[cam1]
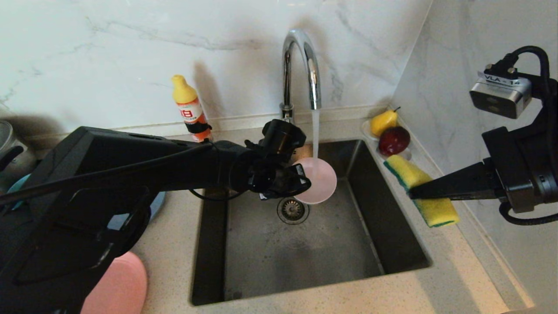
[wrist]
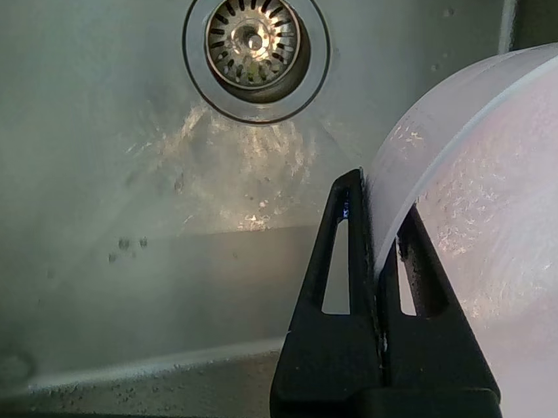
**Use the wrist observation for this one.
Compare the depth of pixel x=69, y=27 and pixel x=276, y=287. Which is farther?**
pixel x=276, y=287

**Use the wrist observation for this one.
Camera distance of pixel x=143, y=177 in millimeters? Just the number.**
341

